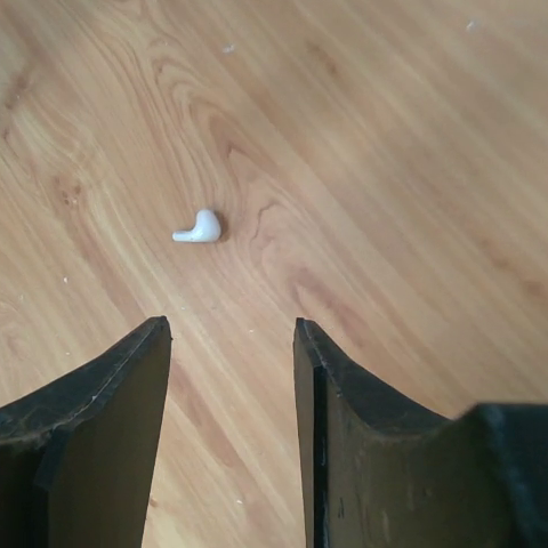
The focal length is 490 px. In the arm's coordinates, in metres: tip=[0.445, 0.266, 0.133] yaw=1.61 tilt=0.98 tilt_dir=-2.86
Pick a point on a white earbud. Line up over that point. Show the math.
White earbud: pixel (204, 233)
Where the gripper would land: (311, 318)
Gap right in the image ≈ -0.054 m
Gap up in the image ≈ 0.046 m
Image right, in the arm's axes = (cos(yaw), sin(yaw)) = (cos(1.61), sin(1.61)) = (-0.039, 0.999)
Image up, in the arm's axes = (-sin(yaw), cos(yaw)) = (-0.999, -0.039)
Move = gap right × image right + gap up × image up = -0.054 × (-0.039, 0.999) + 0.046 × (-0.999, -0.039) = (-0.044, -0.056) m
New position = tip + move = (0.445, 0.266) + (-0.044, -0.056) = (0.401, 0.210) m
Length of the move = √((-0.044)² + (-0.056)²) = 0.071 m
Lined up to begin with (within 0.02 m)? 0.071 ≥ 0.02, so no
